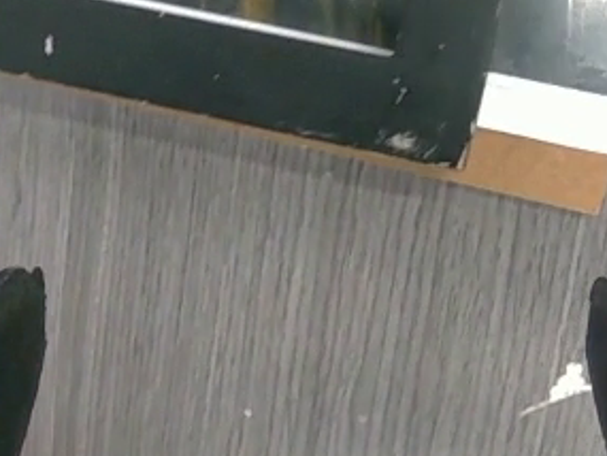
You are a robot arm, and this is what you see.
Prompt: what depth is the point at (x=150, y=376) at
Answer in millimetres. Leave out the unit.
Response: 249

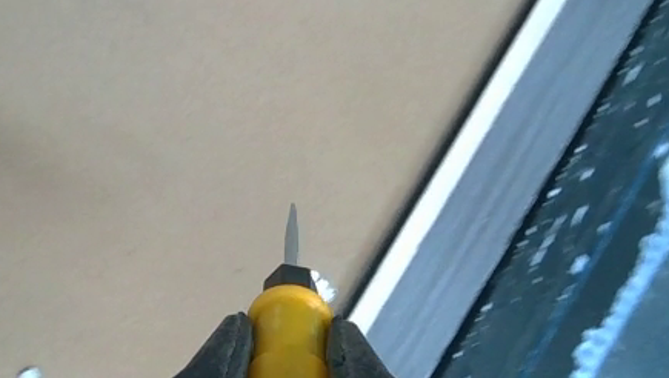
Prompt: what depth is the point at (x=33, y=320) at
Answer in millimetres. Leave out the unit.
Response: 266

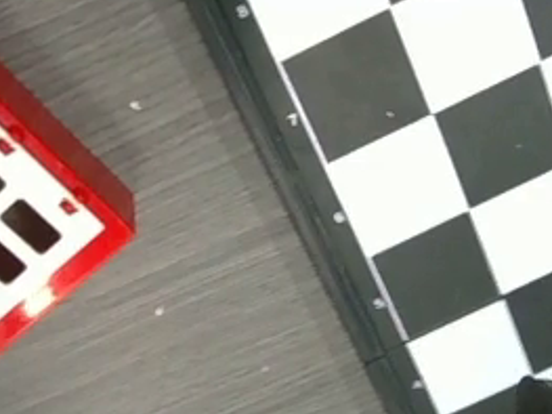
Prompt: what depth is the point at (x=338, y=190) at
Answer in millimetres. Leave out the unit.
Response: 284

